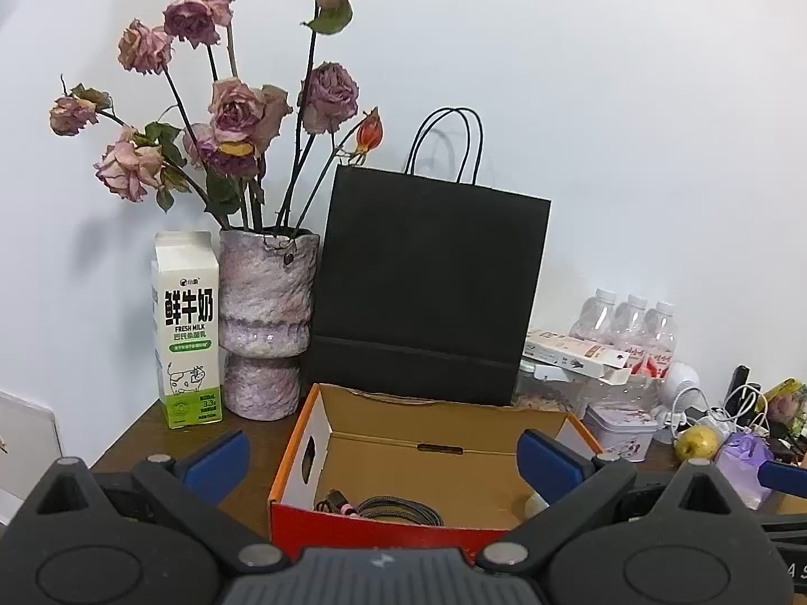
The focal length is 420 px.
Query: Tell me how far into the scene the black paper bag near column 425, row 288 sits, measured from the camera. Answer in mm.
Result: 478
Query: Tell me how far into the scene the milk carton near column 184, row 265 sits, measured from the camera. Answer in mm.
Result: 428
Query: Tell me how far into the scene the cardboard box near column 447, row 455 sits, measured from the camera. Answer in mm.
Result: 505
